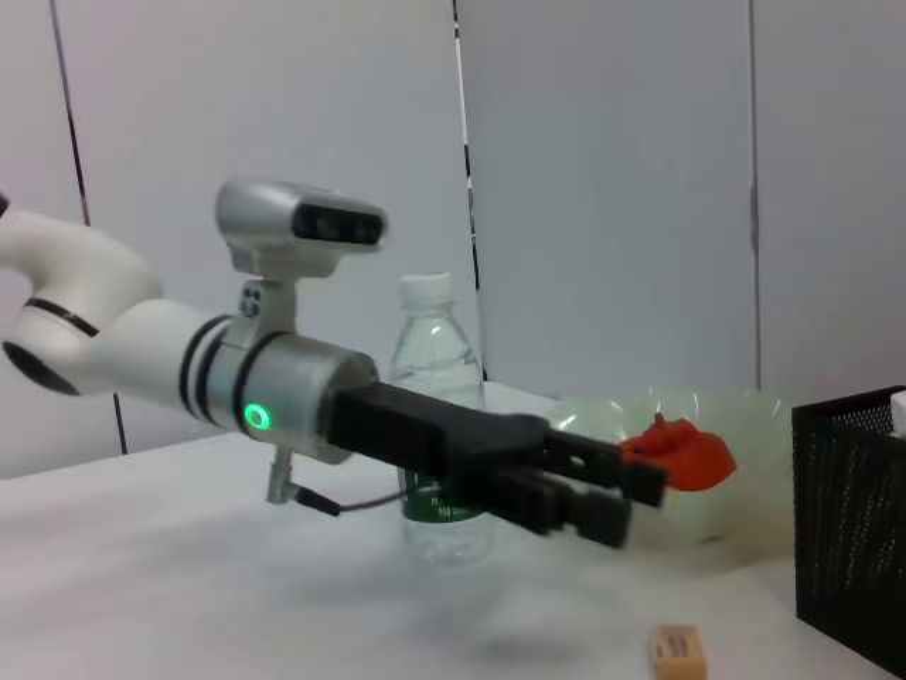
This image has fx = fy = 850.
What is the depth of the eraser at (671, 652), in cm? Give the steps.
True size ≈ 2.2 cm
Endpoints: (651, 652), (702, 652)
Apparent size = 702 − 651 = 51 px
Distance = focal length × true size / apparent size = 850 × 2.2 / 51 = 36.7 cm
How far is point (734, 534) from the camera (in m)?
0.528
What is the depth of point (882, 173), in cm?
55.6
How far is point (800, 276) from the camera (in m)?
0.623
